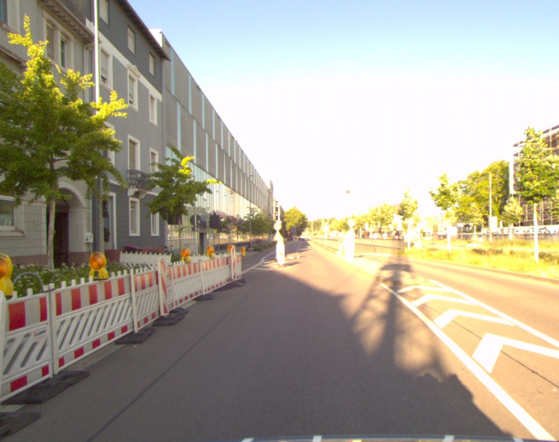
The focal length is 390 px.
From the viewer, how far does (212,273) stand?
1153cm

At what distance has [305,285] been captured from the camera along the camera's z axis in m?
13.4

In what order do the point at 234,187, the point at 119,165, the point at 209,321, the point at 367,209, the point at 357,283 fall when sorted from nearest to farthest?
1. the point at 209,321
2. the point at 357,283
3. the point at 119,165
4. the point at 367,209
5. the point at 234,187

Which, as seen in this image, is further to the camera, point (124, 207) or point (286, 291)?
point (124, 207)

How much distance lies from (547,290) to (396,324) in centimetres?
600

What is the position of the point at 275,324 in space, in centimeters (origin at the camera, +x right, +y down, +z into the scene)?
(-3, 203, 759)

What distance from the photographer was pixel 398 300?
9.73 metres

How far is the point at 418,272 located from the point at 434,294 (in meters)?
6.58

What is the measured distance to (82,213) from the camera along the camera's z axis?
19.4 m

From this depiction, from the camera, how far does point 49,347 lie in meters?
4.44

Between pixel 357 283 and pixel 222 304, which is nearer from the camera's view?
pixel 222 304

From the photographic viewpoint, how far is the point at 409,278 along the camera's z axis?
529 inches

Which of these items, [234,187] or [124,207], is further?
[234,187]

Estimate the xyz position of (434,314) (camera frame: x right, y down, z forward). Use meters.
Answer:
(3.26, 1.94, 7.74)

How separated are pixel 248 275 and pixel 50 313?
537 inches

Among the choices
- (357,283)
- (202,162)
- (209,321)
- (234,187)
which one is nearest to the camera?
(209,321)

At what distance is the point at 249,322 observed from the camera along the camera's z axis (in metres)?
7.88

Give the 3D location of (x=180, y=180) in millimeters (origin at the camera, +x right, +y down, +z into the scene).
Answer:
(-4971, -2053, 21012)

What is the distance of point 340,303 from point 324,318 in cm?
191

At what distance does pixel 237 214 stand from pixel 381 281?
5226 cm

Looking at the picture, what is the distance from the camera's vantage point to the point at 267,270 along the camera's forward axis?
20424 mm

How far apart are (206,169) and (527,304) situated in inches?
1539

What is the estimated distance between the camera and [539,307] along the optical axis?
7.84 meters
